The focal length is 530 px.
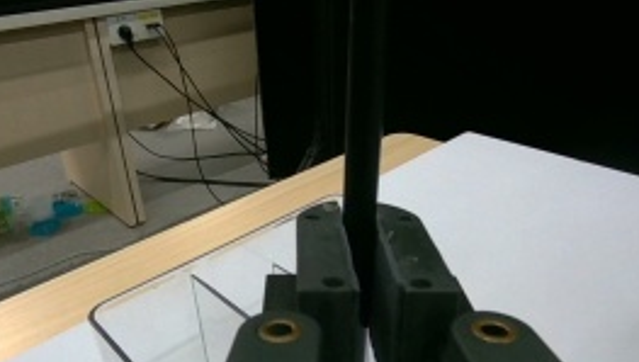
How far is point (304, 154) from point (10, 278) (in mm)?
940

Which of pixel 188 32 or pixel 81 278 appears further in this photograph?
pixel 188 32

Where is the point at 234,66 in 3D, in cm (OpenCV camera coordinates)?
(-28.7, -38.3, 179.9)

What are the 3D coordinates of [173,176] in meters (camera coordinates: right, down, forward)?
(-0.576, -0.018, 2.079)

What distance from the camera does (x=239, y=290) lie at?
232 mm

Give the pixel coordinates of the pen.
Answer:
[363,103]

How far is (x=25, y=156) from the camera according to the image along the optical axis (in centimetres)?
145.1

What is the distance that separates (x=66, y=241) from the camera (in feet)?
5.552

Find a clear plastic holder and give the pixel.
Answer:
[161,341]

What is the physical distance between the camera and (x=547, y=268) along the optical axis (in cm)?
36.6

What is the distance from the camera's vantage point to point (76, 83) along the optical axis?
4.833 feet

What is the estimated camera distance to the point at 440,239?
0.405 meters

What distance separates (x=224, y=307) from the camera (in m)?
0.202

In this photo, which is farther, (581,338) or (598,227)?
(598,227)

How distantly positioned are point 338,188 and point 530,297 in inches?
9.39

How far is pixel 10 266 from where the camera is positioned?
157.6 cm

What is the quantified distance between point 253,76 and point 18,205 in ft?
3.181

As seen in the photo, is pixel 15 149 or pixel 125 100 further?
pixel 125 100

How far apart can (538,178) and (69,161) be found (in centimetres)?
185.8
